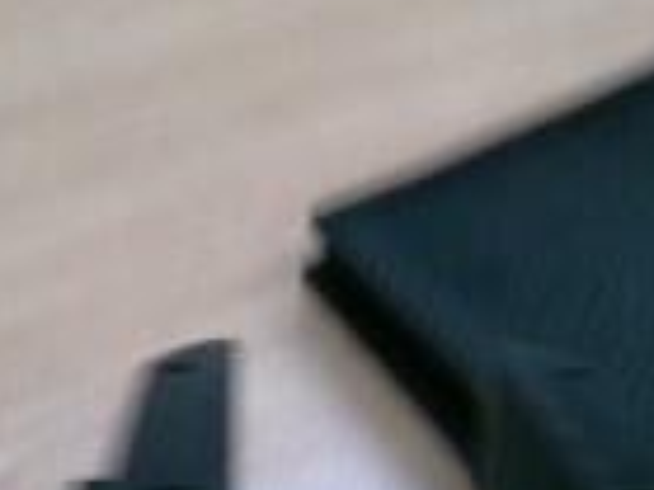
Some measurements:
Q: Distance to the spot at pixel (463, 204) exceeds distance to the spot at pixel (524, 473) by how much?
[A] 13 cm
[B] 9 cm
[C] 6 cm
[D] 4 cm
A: B
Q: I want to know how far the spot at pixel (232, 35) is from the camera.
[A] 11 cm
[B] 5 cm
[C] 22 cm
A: C
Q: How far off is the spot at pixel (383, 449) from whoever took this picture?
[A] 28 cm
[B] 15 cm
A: B
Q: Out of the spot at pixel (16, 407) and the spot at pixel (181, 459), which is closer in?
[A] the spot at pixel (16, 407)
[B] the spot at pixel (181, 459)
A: B
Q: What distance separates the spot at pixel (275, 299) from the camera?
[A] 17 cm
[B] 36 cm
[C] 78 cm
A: A
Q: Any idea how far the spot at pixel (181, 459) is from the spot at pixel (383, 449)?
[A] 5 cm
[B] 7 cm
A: B
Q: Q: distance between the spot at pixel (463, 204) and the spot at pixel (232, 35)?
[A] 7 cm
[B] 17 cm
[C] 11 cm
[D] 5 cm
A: A
